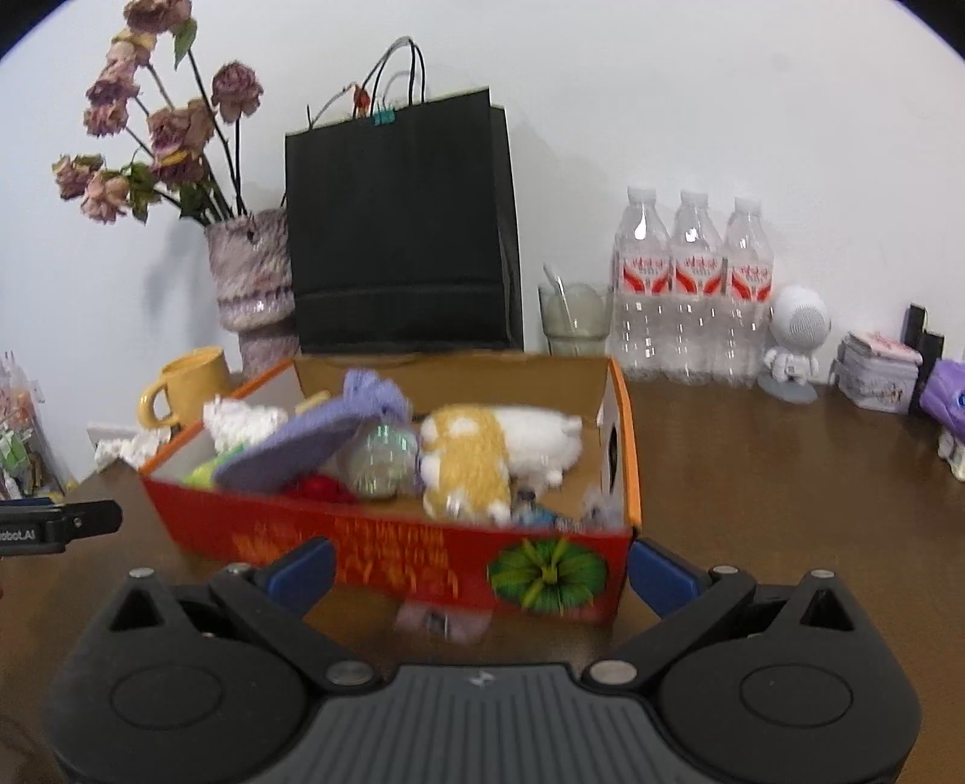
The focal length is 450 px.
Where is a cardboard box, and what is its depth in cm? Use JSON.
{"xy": [393, 551], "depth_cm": 22.1}
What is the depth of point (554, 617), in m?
0.230
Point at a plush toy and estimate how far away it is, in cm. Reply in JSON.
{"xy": [464, 469], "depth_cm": 27.6}
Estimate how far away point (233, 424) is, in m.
0.318
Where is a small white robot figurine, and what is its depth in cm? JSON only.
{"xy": [799, 322], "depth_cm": 40.6}
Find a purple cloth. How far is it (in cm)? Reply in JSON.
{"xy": [303, 445], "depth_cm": 26.1}
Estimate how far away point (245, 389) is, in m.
0.375
